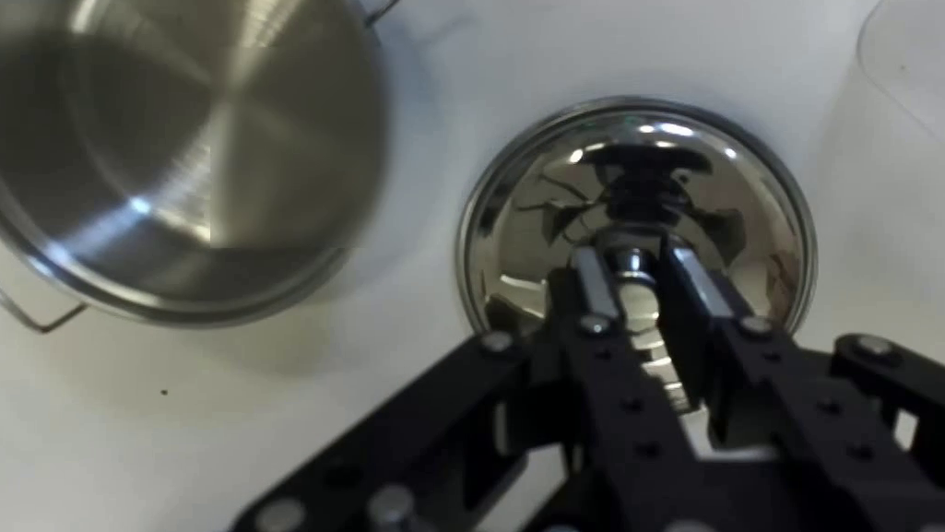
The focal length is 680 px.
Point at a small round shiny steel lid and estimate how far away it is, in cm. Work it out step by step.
Pixel: (636, 160)
Edge pixels: (464, 216), (809, 214)
Apparent size = sqrt((809 - 464)^2 + (216 - 214)^2) = 345 px
Actual size ≈ 9.0 cm
Depth = focal length * actual size / apparent size = 680 * 9.0 / 345 = 17.7 cm
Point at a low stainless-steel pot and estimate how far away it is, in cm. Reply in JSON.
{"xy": [157, 77], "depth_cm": 17.9}
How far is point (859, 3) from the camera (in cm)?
16.4
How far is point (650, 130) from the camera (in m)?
0.170
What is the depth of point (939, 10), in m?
0.163
